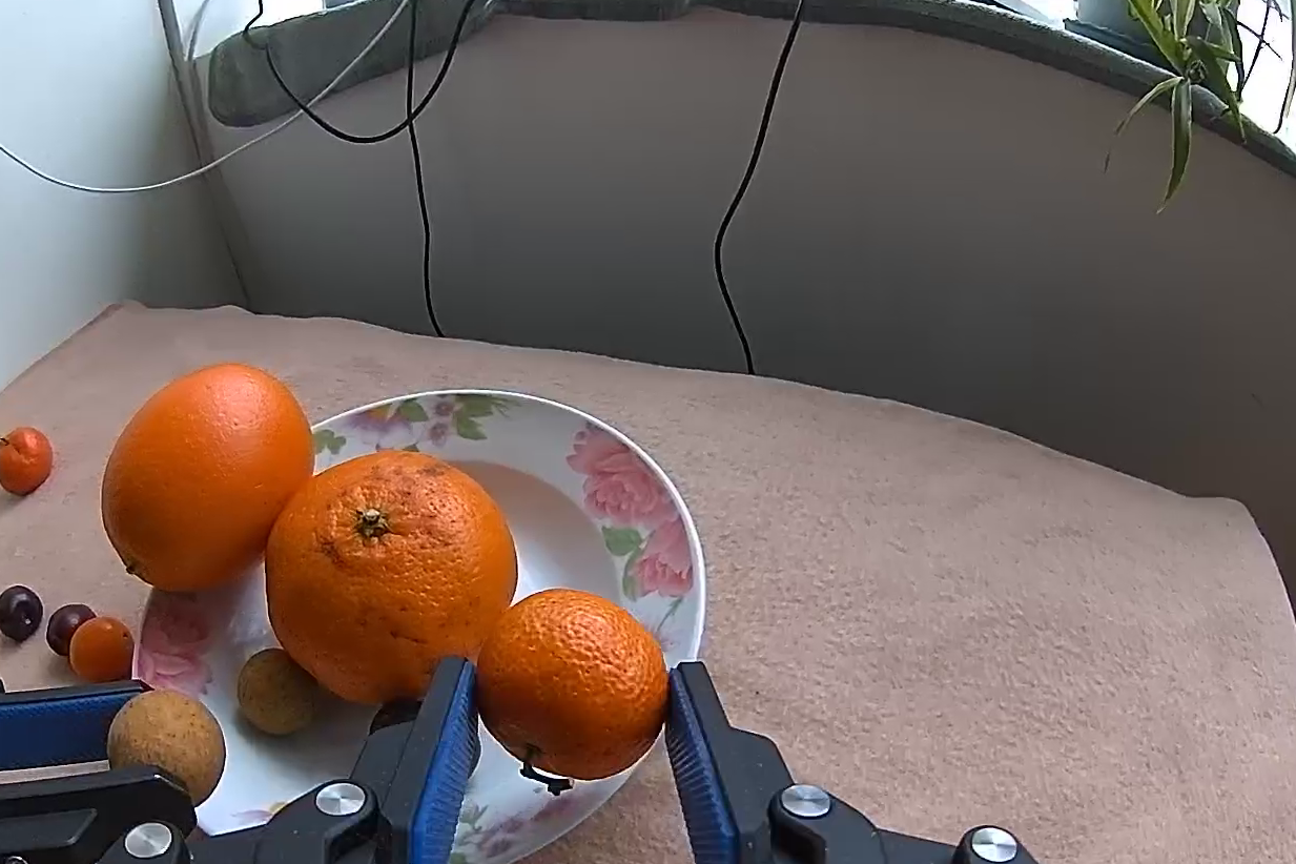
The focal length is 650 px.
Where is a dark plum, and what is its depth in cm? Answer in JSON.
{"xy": [20, 611], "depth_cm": 21.1}
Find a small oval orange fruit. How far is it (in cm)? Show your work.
Position in the image: (574, 682)
Edges: (485, 641), (660, 728)
Size in the image = sqrt((660 - 485)**2 + (728 - 641)**2) = 195 px
Physical size ~ 3.5 cm
Depth = focal length * physical size / size in the image = 650 * 3.5 / 195 = 11.7 cm
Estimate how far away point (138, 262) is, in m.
0.468
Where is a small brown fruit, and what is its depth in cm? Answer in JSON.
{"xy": [166, 729], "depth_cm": 10.7}
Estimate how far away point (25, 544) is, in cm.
25.9
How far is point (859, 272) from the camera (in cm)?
35.2
